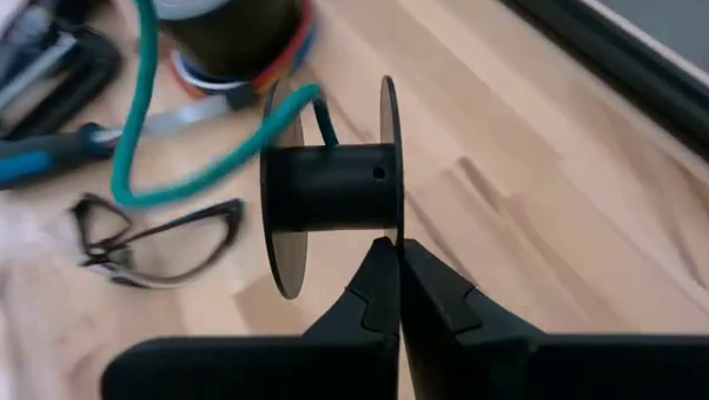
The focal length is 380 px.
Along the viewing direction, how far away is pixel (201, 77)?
0.311 m, roughly.

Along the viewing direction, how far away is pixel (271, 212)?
0.111 m, roughly.

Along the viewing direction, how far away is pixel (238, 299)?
0.248 m, roughly.

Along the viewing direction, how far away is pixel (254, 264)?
0.254 m, roughly.

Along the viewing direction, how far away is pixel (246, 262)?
0.256 m, roughly.

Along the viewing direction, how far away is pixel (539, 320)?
0.202 m, roughly.

